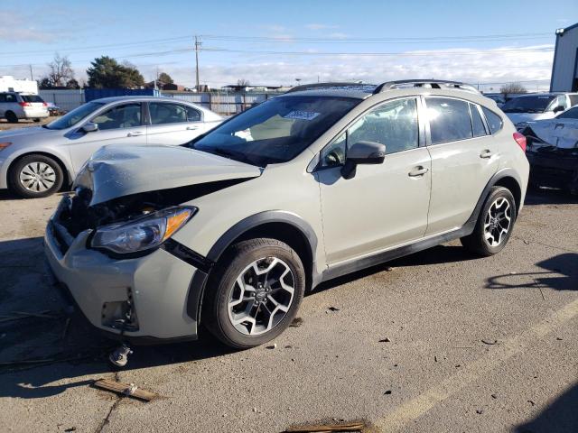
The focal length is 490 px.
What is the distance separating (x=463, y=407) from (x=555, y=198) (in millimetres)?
6609

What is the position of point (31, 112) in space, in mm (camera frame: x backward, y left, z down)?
(-29891, 15637, -6326)

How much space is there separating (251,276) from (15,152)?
5.82 m

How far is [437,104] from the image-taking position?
448 centimetres

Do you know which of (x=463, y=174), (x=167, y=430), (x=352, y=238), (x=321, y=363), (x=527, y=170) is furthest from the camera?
(x=527, y=170)

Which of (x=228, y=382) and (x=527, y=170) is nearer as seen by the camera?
(x=228, y=382)

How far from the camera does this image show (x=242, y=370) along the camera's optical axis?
3.12 meters

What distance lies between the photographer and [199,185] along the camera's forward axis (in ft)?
10.2

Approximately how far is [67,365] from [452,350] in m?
2.55

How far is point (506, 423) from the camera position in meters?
2.66

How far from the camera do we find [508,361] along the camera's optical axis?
3.26 m

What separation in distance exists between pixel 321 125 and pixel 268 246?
3.70ft

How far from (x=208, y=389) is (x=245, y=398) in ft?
0.79

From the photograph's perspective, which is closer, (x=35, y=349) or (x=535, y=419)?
(x=535, y=419)

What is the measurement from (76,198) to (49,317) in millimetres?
920

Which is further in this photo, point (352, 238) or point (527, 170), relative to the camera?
point (527, 170)

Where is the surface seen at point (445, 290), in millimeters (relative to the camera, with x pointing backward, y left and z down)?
(-4395, -1397, 656)

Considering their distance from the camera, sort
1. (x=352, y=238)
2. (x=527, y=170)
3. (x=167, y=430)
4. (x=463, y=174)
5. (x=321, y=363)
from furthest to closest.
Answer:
(x=527, y=170)
(x=463, y=174)
(x=352, y=238)
(x=321, y=363)
(x=167, y=430)

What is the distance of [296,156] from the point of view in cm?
354

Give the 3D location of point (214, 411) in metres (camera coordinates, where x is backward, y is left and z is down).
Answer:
(-2.73, 0.41, 1.08)

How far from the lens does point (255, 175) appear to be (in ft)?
10.8

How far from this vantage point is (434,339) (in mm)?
3533

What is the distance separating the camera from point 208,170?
3.24 metres
